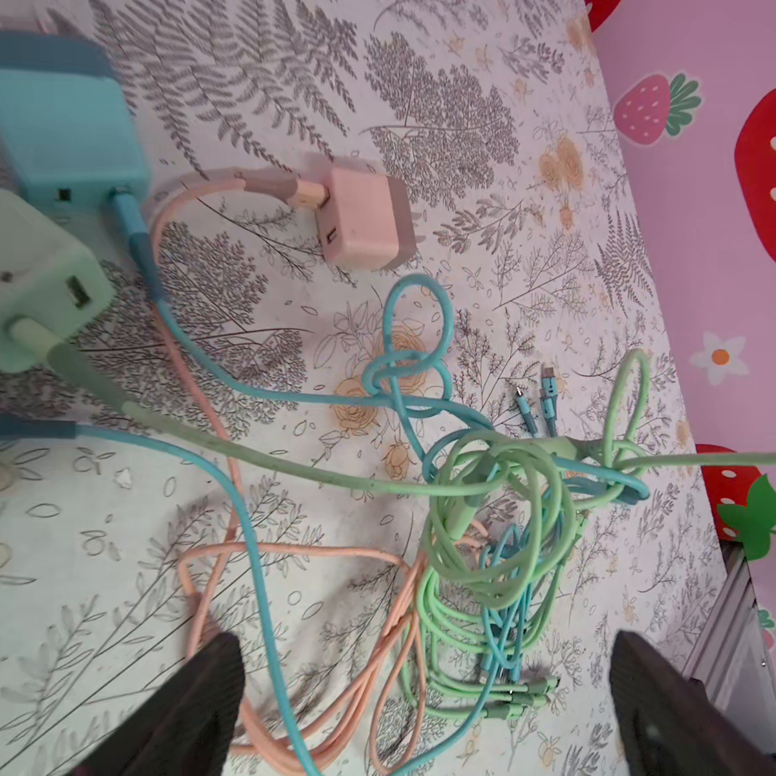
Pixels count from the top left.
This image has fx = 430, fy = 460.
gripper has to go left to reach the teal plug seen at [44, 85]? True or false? true
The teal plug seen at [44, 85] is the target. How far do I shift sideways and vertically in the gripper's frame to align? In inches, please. 5.3 left and 4.4 up
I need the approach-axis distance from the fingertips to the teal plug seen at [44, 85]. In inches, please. 4.6
